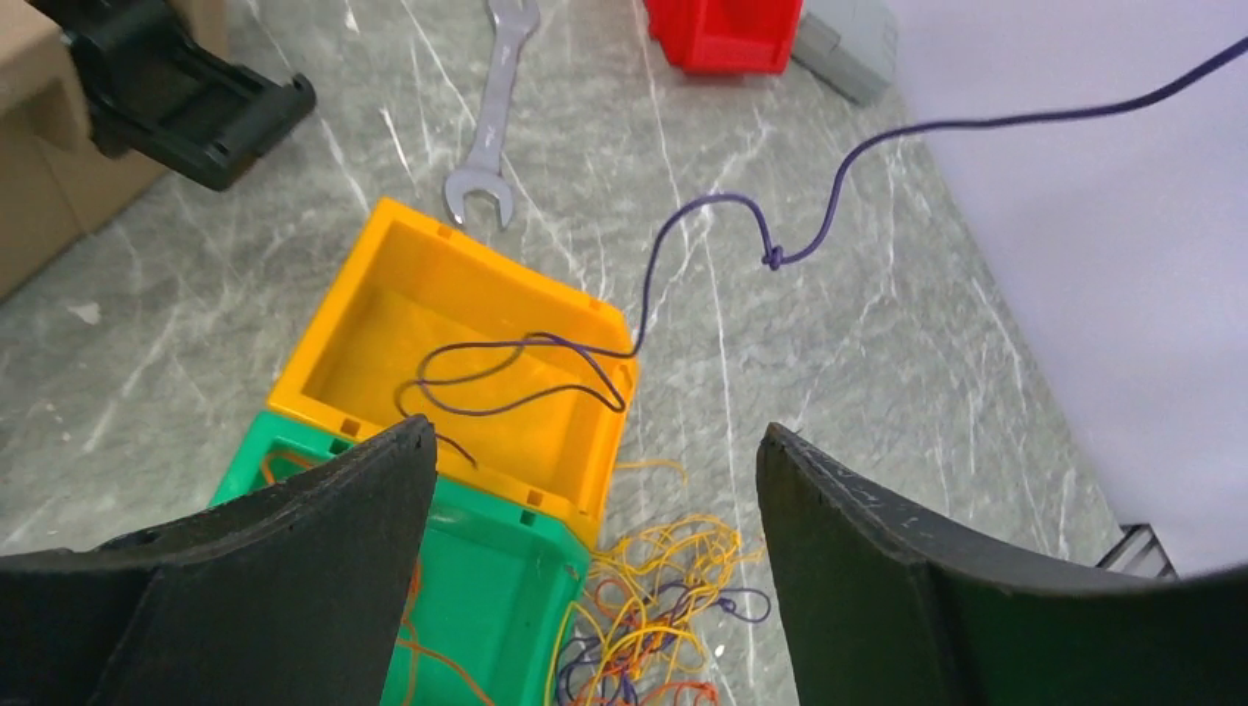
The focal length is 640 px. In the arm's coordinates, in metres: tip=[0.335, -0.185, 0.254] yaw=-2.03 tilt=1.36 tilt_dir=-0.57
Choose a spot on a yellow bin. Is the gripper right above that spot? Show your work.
Yellow bin: pixel (427, 293)
Where the gripper would land: (410, 555)
Gap right in the picture ~ -0.017 m (measured in the arm's xy plane; from this camera angle, the point appears right of the landing spot)
Gap up in the picture ~ 0.143 m
Picture right, in the arm's axes = (cos(yaw), sin(yaw)) = (cos(-2.03), sin(-2.03)) = (-0.443, -0.896)
Picture up, in the arm's axes = (-sin(yaw), cos(yaw)) = (0.896, -0.443)
Move = gap right * picture right + gap up * picture up = -0.017 * (-0.443, -0.896) + 0.143 * (0.896, -0.443) = (0.136, -0.048) m
New position = tip + move = (0.335, -0.185) + (0.136, -0.048) = (0.471, -0.233) m
Length of the move = sqrt(0.136**2 + (-0.048)**2) = 0.144 m
Lined up (within 0.02 m)? 0.144 >= 0.02, so no
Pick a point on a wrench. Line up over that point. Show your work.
Wrench: pixel (479, 175)
Where the gripper would land: (410, 555)
Gap right in the picture ~ 0.006 m
Gap up in the picture ~ 0.246 m
Picture right, in the arm's axes = (cos(yaw), sin(yaw)) = (cos(-2.03), sin(-2.03)) = (-0.443, -0.896)
Picture up, in the arm's axes = (-sin(yaw), cos(yaw)) = (0.896, -0.443)
Move = gap right * picture right + gap up * picture up = 0.006 * (-0.443, -0.896) + 0.246 * (0.896, -0.443) = (0.218, -0.114) m
New position = tip + move = (0.335, -0.185) + (0.218, -0.114) = (0.553, -0.299) m
Length of the move = sqrt(0.218**2 + (-0.114)**2) = 0.246 m
Lined up before moving (within 0.02 m)? 0.246 >= 0.02, so no
